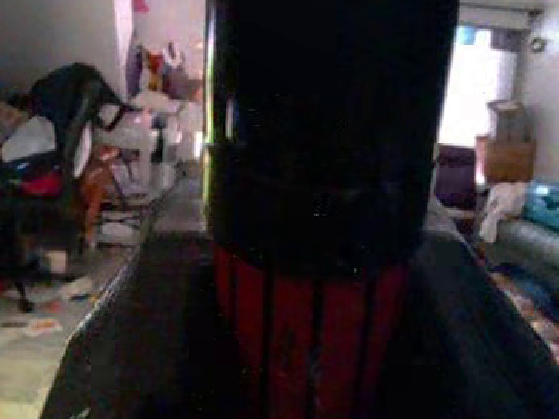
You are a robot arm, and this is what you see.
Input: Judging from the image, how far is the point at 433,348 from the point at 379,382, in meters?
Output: 0.009
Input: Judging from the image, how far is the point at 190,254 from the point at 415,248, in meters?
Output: 0.024
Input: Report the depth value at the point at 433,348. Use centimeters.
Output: 6.1
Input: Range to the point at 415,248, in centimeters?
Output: 6.2
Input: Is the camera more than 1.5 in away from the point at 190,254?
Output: Yes
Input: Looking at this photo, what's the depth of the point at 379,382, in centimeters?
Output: 6.7
